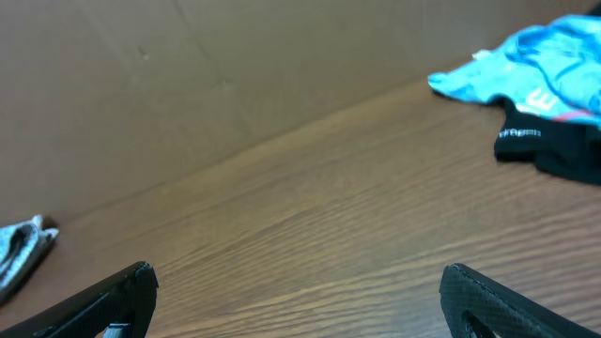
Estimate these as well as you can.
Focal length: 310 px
The black garment at (556,145) is positioned to the gripper's right.
